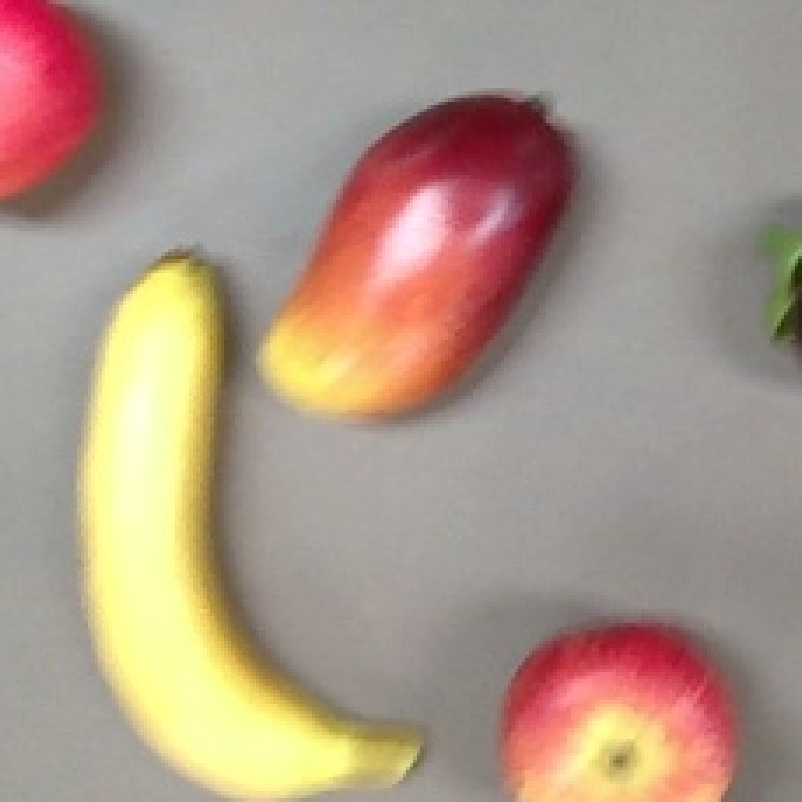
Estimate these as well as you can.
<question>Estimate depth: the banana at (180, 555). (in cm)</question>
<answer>44.7 centimetres</answer>
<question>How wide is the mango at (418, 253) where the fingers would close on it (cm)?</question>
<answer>6.5 centimetres</answer>
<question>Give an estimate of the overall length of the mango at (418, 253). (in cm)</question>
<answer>11.5 centimetres</answer>
